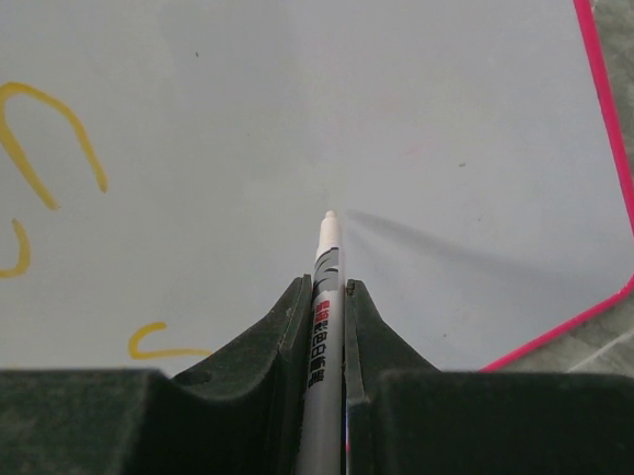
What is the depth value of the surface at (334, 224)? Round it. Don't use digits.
Eighteen centimetres
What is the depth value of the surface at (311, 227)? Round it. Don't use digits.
Twenty-one centimetres
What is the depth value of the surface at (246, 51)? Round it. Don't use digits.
Seventeen centimetres
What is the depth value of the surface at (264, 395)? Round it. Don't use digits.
Seven centimetres
